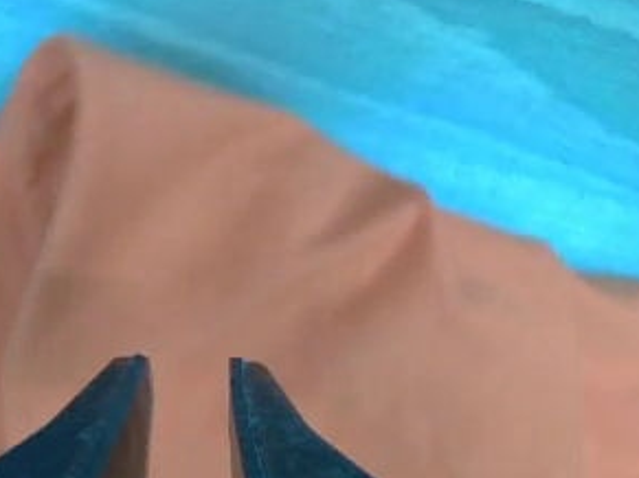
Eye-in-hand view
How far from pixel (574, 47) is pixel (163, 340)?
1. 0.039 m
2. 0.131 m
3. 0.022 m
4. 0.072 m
2
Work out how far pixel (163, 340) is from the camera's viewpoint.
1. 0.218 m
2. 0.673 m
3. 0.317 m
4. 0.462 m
1
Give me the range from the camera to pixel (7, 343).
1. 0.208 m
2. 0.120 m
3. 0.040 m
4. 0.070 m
1
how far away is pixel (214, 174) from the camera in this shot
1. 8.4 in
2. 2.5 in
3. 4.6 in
1
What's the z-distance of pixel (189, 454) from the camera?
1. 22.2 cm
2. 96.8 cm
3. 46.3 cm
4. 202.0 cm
1
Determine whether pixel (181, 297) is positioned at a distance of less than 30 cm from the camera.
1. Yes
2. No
1
